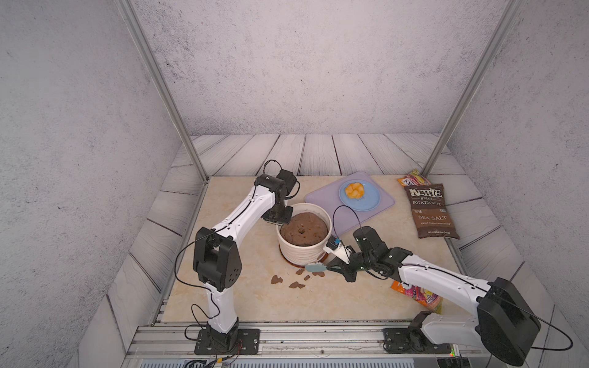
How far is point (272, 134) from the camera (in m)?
1.081
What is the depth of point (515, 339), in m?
0.407
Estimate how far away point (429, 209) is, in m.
1.066
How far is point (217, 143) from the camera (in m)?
1.119
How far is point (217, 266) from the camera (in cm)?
49.3
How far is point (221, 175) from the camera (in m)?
1.266
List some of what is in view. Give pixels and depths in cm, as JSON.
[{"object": "small brown mud flake", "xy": [295, 284], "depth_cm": 87.3}, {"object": "blue round plate", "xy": [370, 200], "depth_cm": 112.6}, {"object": "orange snack packet at back", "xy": [414, 178], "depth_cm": 118.0}, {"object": "brown Kettle chips bag", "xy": [426, 201], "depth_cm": 107.3}, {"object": "golden knotted bread roll", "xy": [354, 190], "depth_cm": 112.3}, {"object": "lilac plastic tray", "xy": [385, 201], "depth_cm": 111.9}]
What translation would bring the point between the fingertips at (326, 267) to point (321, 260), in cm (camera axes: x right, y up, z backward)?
-0.7, -0.5, -10.4
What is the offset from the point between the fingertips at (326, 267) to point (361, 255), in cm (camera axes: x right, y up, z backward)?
10.0, 6.5, 8.3
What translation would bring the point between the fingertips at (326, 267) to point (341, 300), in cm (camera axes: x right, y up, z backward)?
5.9, -12.9, -3.8
